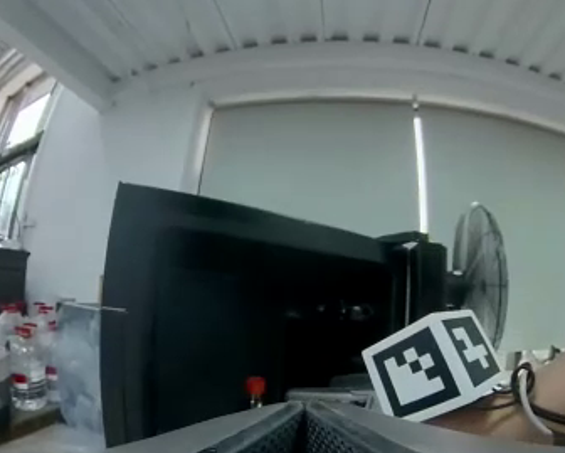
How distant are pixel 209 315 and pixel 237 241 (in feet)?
1.048

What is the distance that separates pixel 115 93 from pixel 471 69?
321.7 centimetres

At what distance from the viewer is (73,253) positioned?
6.511 feet

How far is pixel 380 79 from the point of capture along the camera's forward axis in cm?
189.7

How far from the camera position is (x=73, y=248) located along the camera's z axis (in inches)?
78.70

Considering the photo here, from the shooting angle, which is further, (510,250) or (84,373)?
(510,250)

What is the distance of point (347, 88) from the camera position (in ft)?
6.515

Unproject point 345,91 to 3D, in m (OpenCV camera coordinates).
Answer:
(0.505, -1.136, 2.035)

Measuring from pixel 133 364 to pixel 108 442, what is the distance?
77 millimetres

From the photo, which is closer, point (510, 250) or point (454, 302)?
point (454, 302)

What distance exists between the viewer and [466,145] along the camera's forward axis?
1.799m

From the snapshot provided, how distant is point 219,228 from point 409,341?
0.634 ft

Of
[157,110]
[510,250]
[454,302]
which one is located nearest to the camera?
[454,302]

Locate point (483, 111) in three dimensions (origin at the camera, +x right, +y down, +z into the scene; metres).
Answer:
(1.711, -1.079, 1.835)

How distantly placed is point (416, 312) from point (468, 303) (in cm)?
98.5

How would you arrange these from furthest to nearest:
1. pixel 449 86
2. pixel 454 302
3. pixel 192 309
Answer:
pixel 449 86 > pixel 454 302 > pixel 192 309

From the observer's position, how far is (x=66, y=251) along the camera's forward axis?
2010 millimetres

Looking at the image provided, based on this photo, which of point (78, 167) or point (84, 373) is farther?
point (78, 167)

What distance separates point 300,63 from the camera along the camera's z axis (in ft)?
6.332

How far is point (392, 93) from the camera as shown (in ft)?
6.444

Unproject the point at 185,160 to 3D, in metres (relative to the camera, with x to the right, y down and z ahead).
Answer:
(-0.750, -0.525, 1.961)

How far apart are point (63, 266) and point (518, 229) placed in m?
3.925

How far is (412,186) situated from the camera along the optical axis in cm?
179.8
